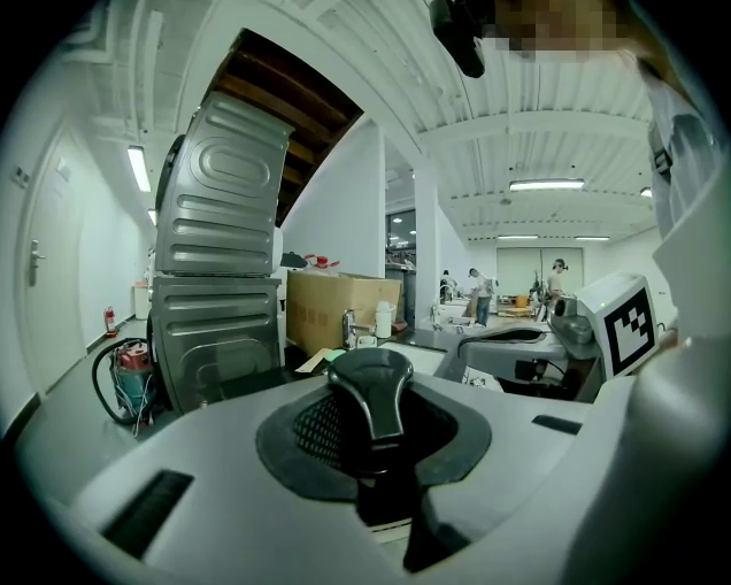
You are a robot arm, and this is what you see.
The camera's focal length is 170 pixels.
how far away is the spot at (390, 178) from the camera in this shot 11.6 feet.
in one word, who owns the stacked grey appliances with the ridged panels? unknown
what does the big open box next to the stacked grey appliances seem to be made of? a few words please brown cardboard
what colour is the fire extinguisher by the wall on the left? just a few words red
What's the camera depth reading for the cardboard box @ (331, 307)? 2.8 feet.
